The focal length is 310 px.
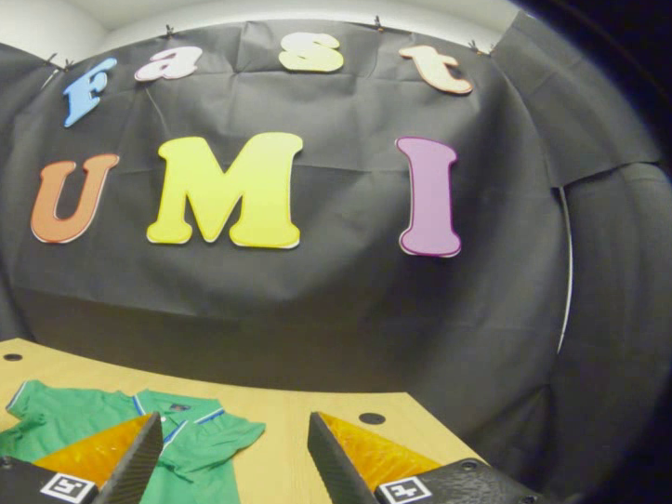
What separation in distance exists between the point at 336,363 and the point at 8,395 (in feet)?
2.310

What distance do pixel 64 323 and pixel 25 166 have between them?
0.677 m

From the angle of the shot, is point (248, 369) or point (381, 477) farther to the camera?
point (248, 369)

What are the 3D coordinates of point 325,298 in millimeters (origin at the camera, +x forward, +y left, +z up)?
(601, 19, -107)

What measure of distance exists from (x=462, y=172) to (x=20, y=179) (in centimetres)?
133.1

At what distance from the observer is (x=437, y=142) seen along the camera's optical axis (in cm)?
66.8

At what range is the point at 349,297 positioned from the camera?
609 mm

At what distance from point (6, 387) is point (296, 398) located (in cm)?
63.7

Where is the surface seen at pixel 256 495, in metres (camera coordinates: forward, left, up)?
(0.240, 0.065, -0.333)

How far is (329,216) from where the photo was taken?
624 millimetres

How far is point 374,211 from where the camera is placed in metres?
0.627

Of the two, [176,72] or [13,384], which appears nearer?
[13,384]

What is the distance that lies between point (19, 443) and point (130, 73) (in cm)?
120.6

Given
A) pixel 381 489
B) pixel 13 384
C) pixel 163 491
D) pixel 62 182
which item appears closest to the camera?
pixel 381 489

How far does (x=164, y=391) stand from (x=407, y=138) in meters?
0.834

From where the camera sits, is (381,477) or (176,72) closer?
(381,477)

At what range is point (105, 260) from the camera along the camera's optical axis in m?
0.546

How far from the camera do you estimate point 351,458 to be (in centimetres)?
9.0

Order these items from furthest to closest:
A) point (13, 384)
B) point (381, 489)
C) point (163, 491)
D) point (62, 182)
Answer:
point (62, 182) → point (13, 384) → point (163, 491) → point (381, 489)

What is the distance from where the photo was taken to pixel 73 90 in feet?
2.164

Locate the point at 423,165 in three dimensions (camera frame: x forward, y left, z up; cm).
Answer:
(64.1, -21.1, 22.3)

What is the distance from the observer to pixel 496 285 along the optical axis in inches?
25.54

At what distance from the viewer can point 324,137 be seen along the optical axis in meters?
0.673
